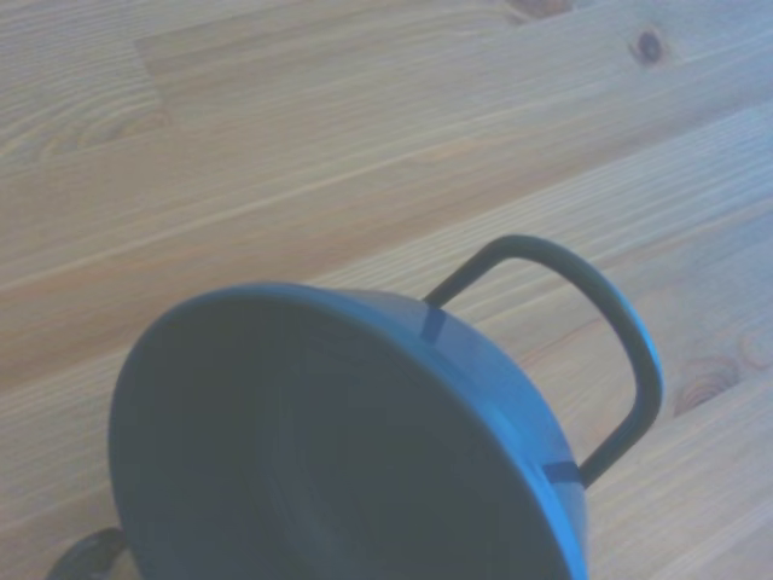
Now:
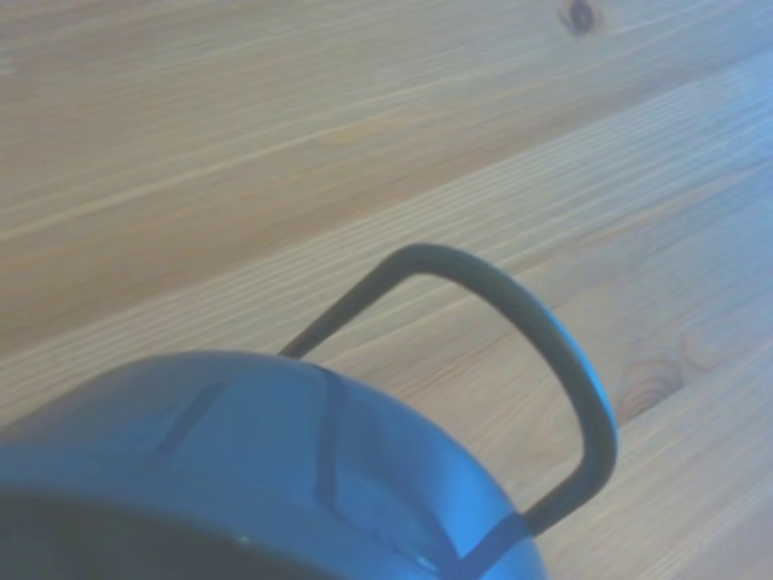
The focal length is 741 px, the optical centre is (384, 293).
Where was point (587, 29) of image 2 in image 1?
[655, 60]
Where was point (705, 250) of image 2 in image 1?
[764, 261]
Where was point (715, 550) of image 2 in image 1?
[765, 528]
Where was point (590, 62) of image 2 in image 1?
[657, 89]
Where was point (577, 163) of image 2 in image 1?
[644, 180]
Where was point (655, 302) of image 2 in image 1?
[714, 306]
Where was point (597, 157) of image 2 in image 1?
[662, 175]
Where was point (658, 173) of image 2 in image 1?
[720, 190]
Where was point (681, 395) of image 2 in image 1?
[737, 390]
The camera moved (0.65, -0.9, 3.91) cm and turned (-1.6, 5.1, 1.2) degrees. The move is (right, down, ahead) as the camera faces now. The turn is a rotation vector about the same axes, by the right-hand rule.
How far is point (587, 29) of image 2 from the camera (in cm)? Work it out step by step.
Match in image 1: (655, 60)
Lens distortion: small
With the camera's turn undone = (655, 60) rotated by (1.6, -5.1, -1.2) degrees = (579, 39)
Disparity in y = 39 − 29 = 10 px
Pixels from centre = 39 − 293 = -254 px
Depth = (focal length × move down − pixels from centre × move ahead) ÷ disparity = (741 × (-0.9) − (-254) × 3.91) ÷ 10 = (-666.9 − (-993.14)) ÷ 10 = 326.24 ÷ 10 = 32.6 cm
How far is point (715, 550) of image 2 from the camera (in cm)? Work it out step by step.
Match in image 1: (765, 528)
Lens distortion: small
With the camera's turn undone = (765, 528) rotated by (1.6, -5.1, -1.2) degrees = (687, 490)
Disparity in y = 490 − 550 = -60 px
Pixels from centre = 490 − 293 = 197 px
Depth = (focal length × move down − pixels from centre × move ahead) ÷ disparity = (741 × (-0.9) − 197 × 3.91) ÷ (-60) = (-666.9 − 770.27) ÷ (-60) = -1437.17 ÷ (-60) = 24.0 cm
